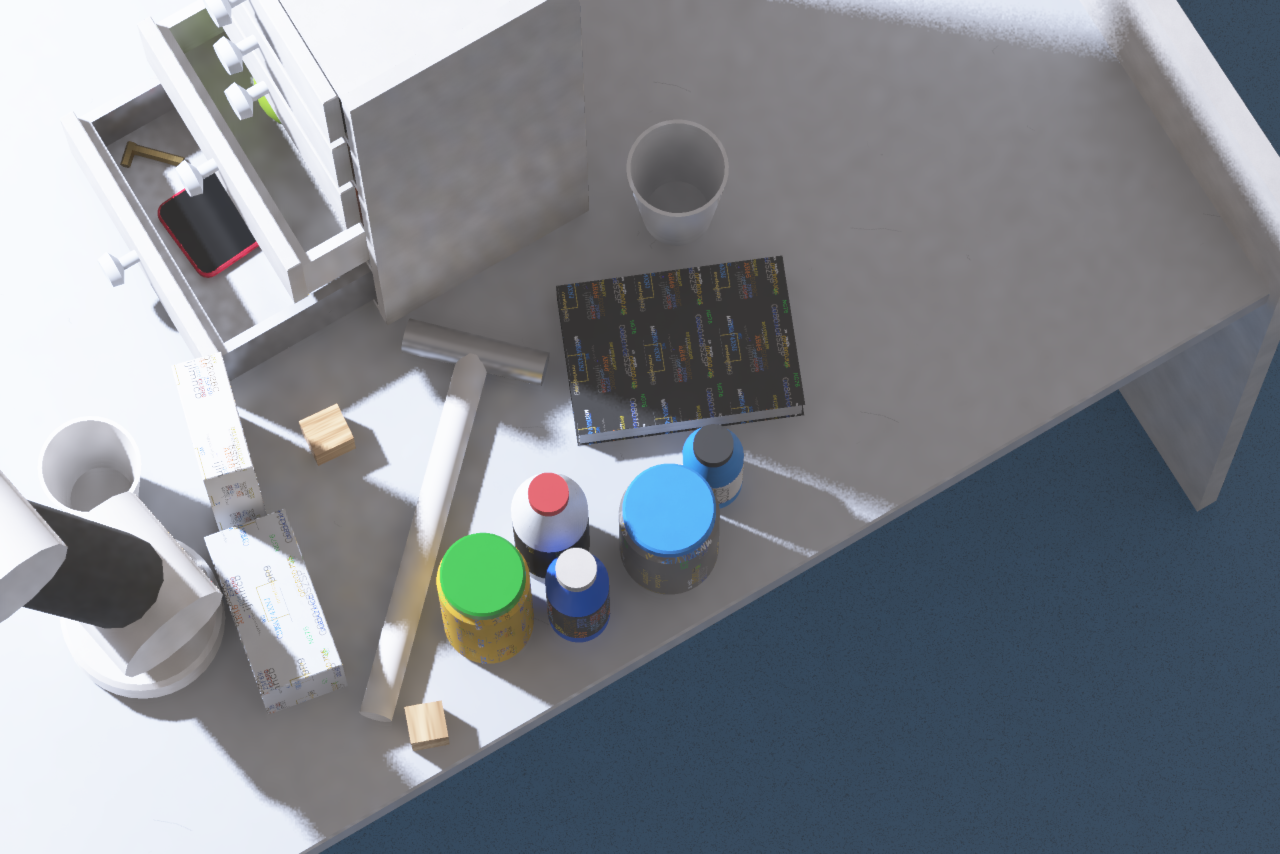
pixel column 1002, row 671 depth (meters): 4.69
lens-to-pixel column 618, row 707 distance (meters): 4.69
the box at pixel column 219, row 440 camera distance (meters): 3.90
the block at pixel column 327, row 434 distance from lens (meters): 4.06
depth reading for the book at pixel column 680, row 350 (meters): 4.07
viewer distance to the hammer at pixel column 438, row 487 (meters): 4.05
pixel column 215, row 580 camera distance (meters): 4.03
